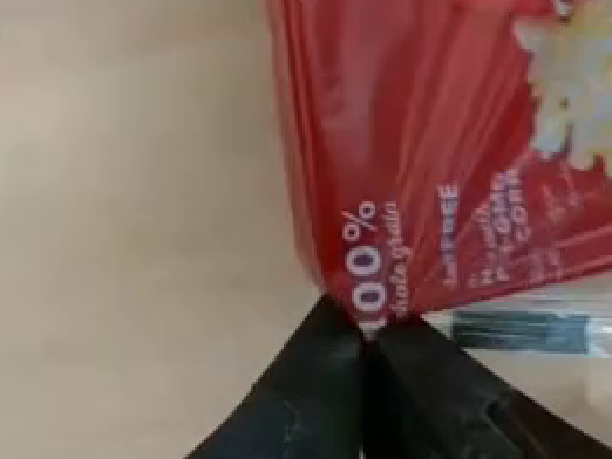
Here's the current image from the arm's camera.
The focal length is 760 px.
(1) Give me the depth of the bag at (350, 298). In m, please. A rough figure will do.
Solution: 0.10 m
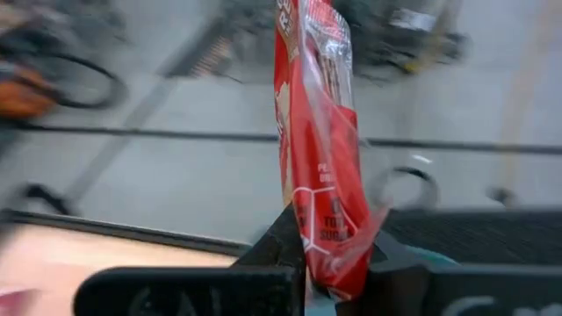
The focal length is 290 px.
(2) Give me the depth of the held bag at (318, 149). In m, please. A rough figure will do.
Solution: 0.07 m
